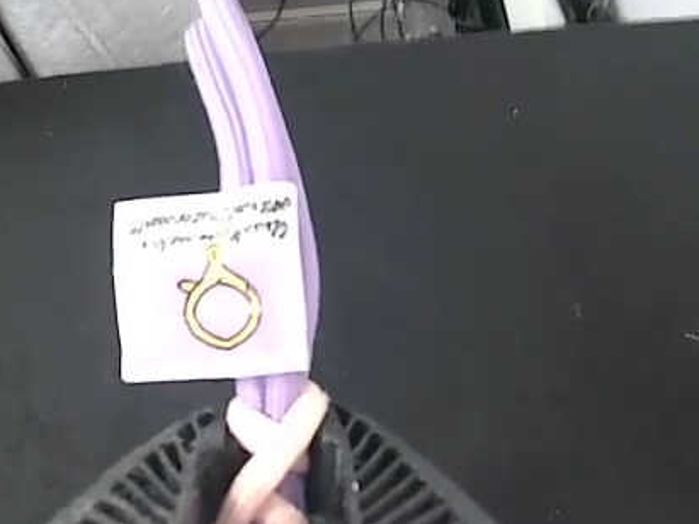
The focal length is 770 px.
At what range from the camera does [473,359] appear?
1.105ft

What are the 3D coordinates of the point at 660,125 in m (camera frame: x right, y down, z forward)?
(0.149, -0.065, 0.380)

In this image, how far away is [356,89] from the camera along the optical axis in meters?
0.399

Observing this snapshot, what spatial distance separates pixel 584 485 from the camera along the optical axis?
31.3 cm

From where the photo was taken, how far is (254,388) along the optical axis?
13.0 centimetres

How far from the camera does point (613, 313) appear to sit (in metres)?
0.343

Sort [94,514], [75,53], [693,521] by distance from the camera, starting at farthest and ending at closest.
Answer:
[75,53] > [693,521] > [94,514]

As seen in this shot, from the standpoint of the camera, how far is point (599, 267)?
0.352 meters

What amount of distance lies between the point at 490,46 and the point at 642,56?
0.074 meters

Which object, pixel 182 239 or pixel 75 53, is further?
pixel 75 53

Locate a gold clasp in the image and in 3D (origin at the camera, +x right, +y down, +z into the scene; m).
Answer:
(204, 290), at (-0.025, 0.005, 0.134)

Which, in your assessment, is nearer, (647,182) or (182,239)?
(182,239)

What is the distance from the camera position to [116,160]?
0.389 meters

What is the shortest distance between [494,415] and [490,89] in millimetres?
166

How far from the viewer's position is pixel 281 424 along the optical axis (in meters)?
0.127

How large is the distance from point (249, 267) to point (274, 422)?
1.03 inches

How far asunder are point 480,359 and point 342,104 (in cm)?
14.9

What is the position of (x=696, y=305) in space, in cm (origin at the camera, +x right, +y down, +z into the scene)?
(15.0, 1.9, 34.2)
